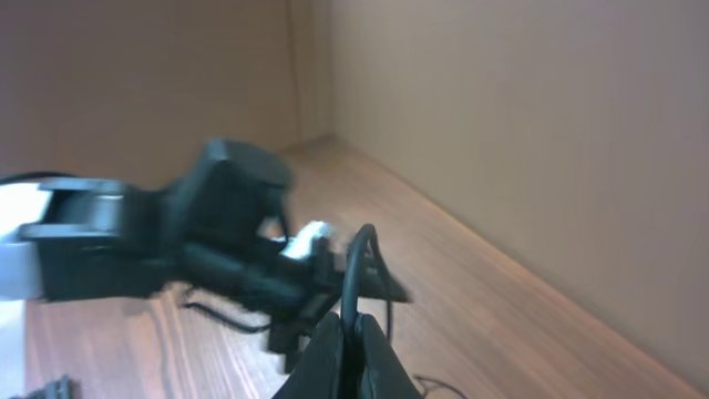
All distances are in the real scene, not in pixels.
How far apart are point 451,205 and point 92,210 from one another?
0.695 meters

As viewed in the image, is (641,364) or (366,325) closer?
(366,325)

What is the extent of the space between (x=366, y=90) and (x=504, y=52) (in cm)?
39.2

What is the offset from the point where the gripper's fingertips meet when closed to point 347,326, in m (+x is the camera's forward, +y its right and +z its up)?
(-0.006, -0.001, 0.003)

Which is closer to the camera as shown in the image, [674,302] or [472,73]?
[674,302]

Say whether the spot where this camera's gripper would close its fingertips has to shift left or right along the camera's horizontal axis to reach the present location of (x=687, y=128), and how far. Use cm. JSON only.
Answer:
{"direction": "right", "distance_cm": 39.8}

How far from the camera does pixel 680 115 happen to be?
1.383ft

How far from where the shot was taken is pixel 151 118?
774mm

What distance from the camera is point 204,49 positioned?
0.767 meters

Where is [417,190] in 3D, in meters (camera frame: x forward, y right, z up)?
(0.878, 0.161, 0.021)

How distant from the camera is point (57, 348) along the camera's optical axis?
0.570 m

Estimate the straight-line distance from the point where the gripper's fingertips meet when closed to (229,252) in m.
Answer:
0.208

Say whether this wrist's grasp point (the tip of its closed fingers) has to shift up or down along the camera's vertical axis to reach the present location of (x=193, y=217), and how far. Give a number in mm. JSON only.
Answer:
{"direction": "up", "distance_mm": 21}

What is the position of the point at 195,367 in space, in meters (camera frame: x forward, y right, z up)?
(0.544, -0.237, -0.257)

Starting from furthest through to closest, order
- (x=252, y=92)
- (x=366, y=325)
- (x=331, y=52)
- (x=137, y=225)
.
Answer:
(x=331, y=52) → (x=252, y=92) → (x=137, y=225) → (x=366, y=325)

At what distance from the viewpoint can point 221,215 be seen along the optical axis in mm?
265

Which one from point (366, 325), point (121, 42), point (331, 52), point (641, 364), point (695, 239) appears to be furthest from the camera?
point (331, 52)

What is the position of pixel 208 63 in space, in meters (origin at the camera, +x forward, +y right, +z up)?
(0.785, -0.312, 0.296)

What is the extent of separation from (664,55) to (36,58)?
94.2 centimetres

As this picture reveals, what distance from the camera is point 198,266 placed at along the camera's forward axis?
0.892 ft

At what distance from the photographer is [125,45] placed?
2.247ft

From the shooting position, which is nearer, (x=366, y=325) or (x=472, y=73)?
(x=366, y=325)

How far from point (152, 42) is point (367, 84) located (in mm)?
472

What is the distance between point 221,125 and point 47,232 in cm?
70.4

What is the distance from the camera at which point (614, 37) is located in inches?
17.50

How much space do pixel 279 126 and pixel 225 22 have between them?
28.8cm

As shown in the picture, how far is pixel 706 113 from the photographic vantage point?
0.403m
